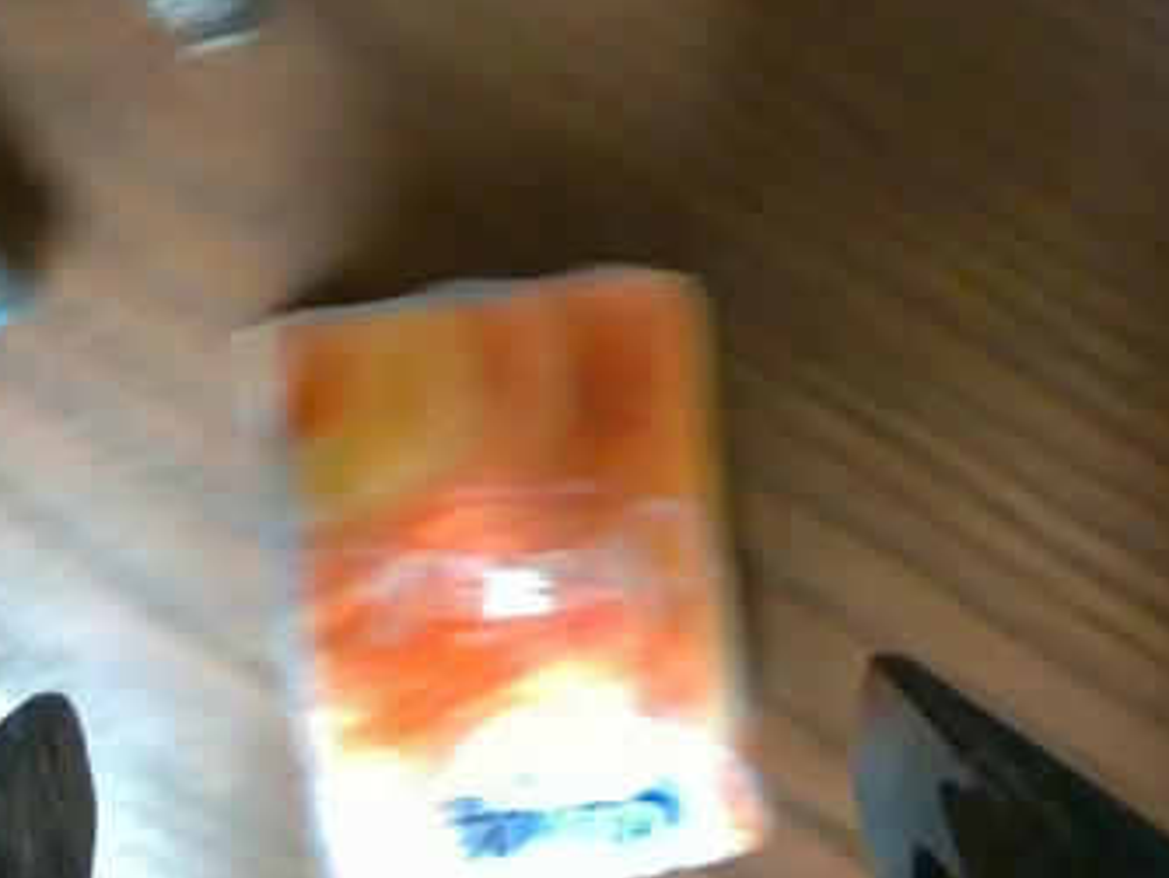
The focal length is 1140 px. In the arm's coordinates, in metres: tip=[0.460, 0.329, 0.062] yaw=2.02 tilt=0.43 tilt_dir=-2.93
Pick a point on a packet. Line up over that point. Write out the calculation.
Packet: at (481, 414)
Where the gripper would land: (413, 670)
Gap right in the picture: about 0.008 m
Gap up in the picture: about 0.028 m
Picture right, in the arm's axes = (cos(yaw), sin(yaw)) = (cos(2.02), sin(2.02)) = (-0.434, 0.901)
Picture up, in the arm's axes = (-sin(yaw), cos(yaw)) = (-0.901, -0.434)
Move = gap right * picture right + gap up * picture up = 0.008 * (-0.434, 0.901) + 0.028 * (-0.901, -0.434) = (-0.029, -0.005) m
New position = tip + move = (0.460, 0.329) + (-0.029, -0.005) = (0.431, 0.324) m
Distance to move = sqrt((-0.029)^2 + (-0.005)^2) = 0.029 m
Lined up before the move (within 0.02 m)? 0.029 >= 0.02, so no
